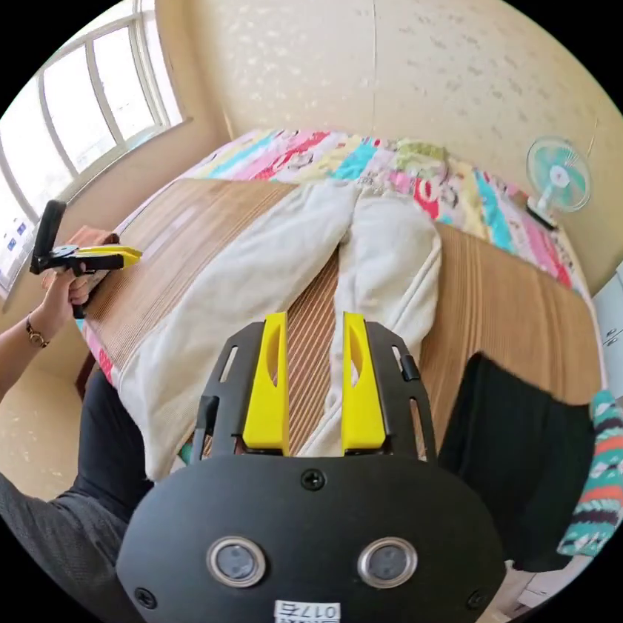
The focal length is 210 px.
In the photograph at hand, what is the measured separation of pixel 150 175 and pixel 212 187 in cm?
87.8

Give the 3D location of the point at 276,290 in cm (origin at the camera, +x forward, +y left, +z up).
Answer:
(40.1, 6.8, 4.1)

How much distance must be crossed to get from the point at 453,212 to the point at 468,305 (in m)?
0.410

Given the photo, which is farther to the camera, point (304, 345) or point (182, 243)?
point (182, 243)

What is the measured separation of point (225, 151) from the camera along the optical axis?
35.70 inches

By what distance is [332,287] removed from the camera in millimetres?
420

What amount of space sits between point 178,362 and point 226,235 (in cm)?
35.3

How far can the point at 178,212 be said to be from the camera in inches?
24.17

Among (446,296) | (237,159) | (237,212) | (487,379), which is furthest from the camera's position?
(237,159)

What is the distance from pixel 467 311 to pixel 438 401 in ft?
0.731

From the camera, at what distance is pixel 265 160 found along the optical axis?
2.582 ft

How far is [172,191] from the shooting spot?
0.715m

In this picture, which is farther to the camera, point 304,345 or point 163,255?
point 163,255

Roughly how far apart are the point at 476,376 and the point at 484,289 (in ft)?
0.822

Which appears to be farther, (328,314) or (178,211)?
(178,211)

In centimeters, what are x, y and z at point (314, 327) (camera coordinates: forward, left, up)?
(38.1, -0.6, -2.9)

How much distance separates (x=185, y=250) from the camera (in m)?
0.501

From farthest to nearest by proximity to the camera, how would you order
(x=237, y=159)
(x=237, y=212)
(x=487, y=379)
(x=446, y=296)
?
(x=237, y=159) > (x=237, y=212) > (x=446, y=296) > (x=487, y=379)

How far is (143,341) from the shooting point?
1.194 feet

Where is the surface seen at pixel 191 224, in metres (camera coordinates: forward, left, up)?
(0.563, 0.379, 0.277)

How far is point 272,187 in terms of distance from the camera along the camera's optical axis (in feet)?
2.104

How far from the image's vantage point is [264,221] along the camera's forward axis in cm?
51.6

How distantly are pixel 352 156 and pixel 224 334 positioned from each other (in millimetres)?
933
